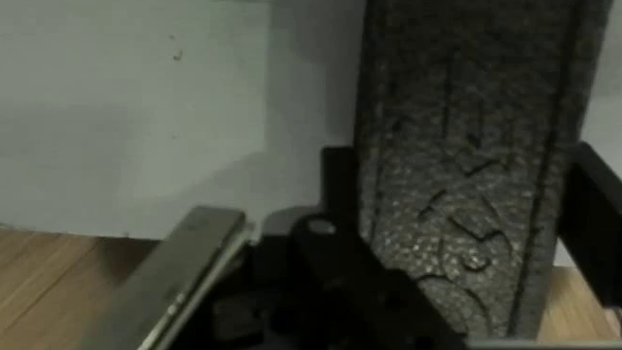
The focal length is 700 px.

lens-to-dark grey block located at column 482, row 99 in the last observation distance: 6.1 in
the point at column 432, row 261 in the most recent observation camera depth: 6.8 in
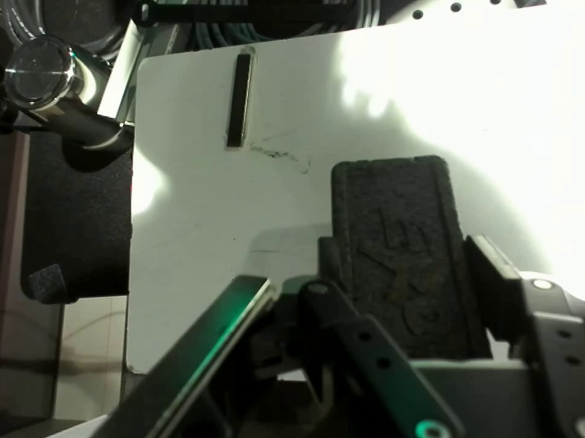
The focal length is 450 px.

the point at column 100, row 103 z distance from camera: 13.0 in
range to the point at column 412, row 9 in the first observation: 6.0 in
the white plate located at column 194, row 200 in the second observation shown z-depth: 11.1 in
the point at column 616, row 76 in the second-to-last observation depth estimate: 6.7 in
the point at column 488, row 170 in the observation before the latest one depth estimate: 6.3 in
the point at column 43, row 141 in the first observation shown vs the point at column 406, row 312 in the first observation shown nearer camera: the point at column 406, row 312 in the first observation shown
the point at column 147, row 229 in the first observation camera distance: 8.2 in
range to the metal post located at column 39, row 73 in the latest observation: 12.3 in
